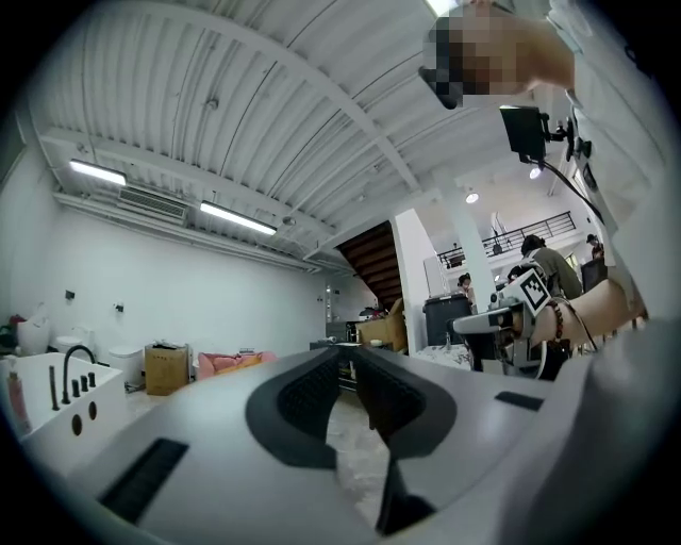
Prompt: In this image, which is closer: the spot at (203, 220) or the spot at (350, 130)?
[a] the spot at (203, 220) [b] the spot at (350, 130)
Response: [b] the spot at (350, 130)

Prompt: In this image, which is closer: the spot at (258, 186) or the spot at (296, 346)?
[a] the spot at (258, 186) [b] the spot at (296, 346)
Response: [a] the spot at (258, 186)

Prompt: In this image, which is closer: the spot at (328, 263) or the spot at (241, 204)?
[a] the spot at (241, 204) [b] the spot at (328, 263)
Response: [a] the spot at (241, 204)

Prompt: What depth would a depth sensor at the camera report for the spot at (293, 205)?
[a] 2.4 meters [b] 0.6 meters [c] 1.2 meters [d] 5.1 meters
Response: [a] 2.4 meters

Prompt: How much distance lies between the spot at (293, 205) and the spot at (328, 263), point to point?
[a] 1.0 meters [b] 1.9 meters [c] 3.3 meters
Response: [b] 1.9 meters

